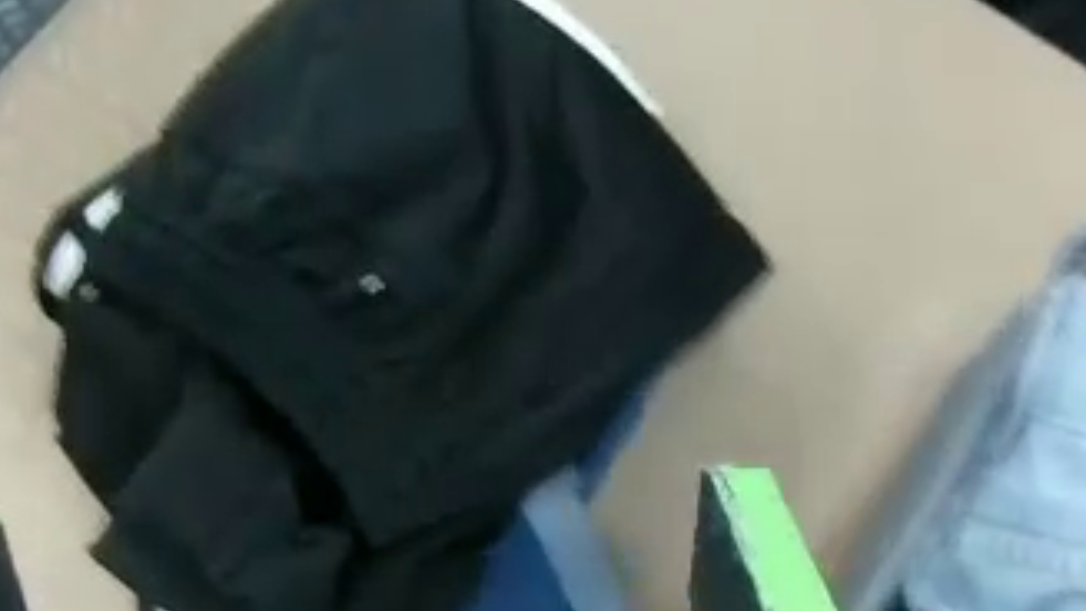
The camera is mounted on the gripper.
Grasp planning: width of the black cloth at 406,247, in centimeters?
25
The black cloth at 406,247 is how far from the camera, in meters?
0.40
